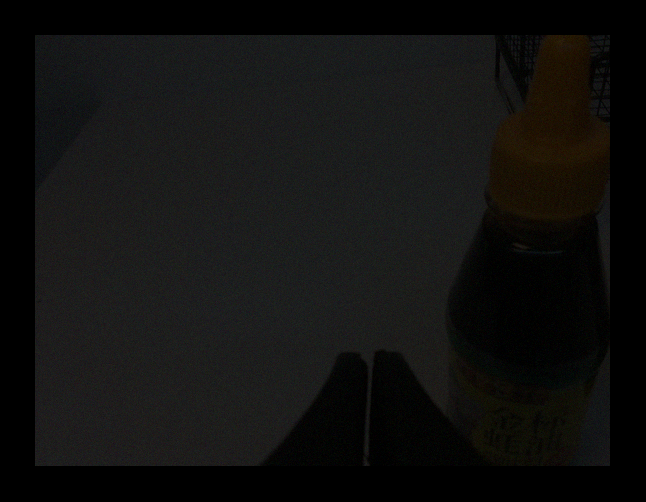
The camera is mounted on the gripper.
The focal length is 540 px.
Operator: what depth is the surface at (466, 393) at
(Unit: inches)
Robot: 7.5 inches.
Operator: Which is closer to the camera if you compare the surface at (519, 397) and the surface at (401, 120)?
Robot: The surface at (519, 397).
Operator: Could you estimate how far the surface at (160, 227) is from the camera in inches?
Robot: 15.7 inches.
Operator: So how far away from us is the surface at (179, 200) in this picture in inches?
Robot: 16.6 inches.
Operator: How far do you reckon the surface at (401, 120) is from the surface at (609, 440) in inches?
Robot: 12.3 inches.
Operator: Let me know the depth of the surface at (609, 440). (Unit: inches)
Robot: 9.1 inches.
